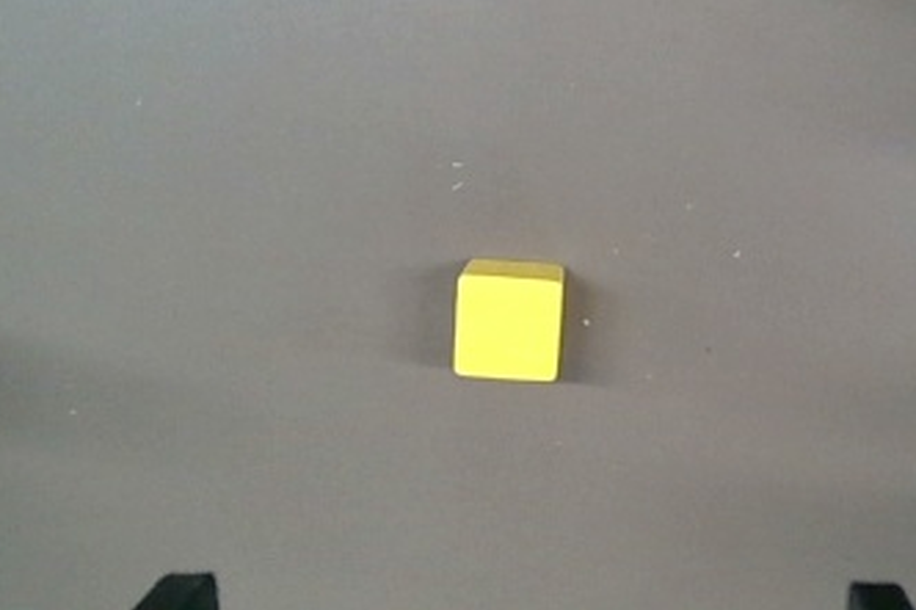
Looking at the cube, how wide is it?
5.1 centimetres.
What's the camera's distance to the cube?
50.7 centimetres.
